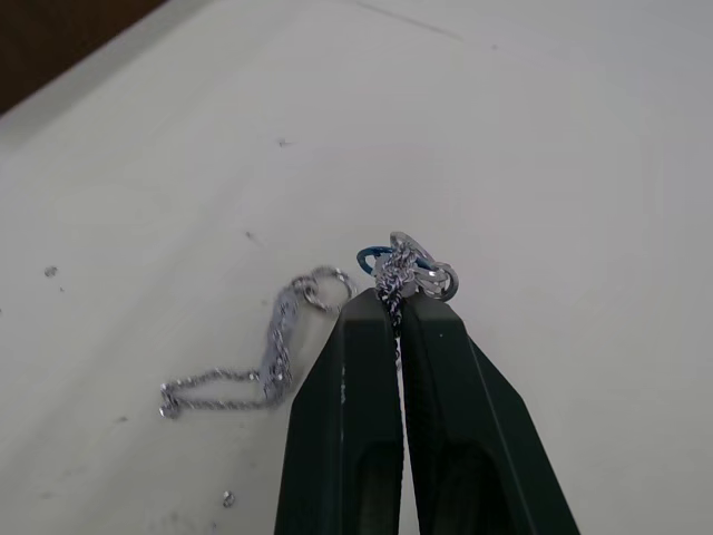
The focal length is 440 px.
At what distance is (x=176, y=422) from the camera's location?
13.1cm

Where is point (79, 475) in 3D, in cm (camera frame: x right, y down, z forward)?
(-7.7, 5.9, 12.1)

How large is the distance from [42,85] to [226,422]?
0.585ft

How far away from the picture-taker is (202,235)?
0.540 feet

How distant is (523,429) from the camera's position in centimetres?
6.4

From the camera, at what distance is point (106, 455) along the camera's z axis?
125 millimetres

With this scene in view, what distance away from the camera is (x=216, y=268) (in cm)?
15.8

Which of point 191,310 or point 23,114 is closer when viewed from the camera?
point 191,310

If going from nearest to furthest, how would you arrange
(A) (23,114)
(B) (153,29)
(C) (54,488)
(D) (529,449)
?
1. (D) (529,449)
2. (C) (54,488)
3. (A) (23,114)
4. (B) (153,29)

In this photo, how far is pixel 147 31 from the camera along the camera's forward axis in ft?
0.736

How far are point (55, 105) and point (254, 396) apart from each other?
0.533 ft

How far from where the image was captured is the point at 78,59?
20.7 cm

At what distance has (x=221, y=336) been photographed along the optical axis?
146 millimetres

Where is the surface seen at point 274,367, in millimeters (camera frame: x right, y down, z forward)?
(-26, 33, 141)

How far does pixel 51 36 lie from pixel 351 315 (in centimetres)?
21.1

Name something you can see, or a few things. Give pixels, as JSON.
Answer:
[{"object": "short silver chain", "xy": [279, 348]}, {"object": "pale table", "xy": [536, 145]}]

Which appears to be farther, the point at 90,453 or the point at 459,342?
the point at 90,453

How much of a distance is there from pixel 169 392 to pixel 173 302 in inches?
1.23
